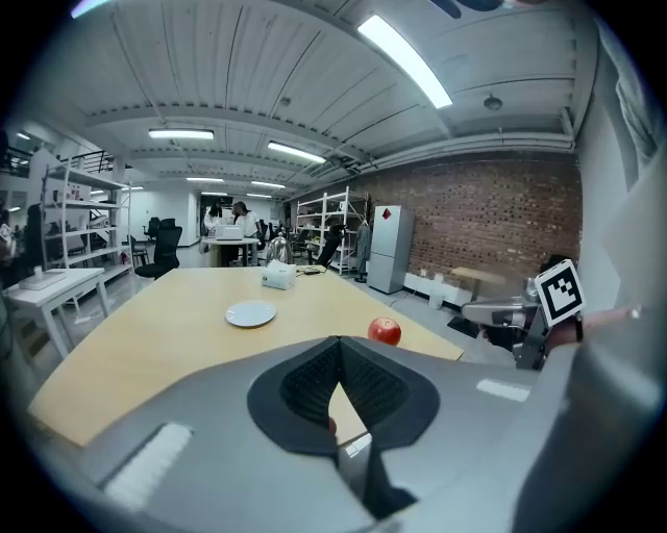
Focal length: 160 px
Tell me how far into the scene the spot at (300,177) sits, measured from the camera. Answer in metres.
The camera is 4.80 metres from the spot at (300,177).
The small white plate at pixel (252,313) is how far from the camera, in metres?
I'd say 0.44 metres.
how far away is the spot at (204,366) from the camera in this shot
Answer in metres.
I'd say 0.22 metres.
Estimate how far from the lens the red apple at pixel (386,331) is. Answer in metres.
0.32 metres from the camera.
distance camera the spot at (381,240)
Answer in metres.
2.64 metres.
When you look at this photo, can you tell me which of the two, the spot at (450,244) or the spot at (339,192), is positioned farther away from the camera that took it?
The spot at (339,192) is the more distant one.
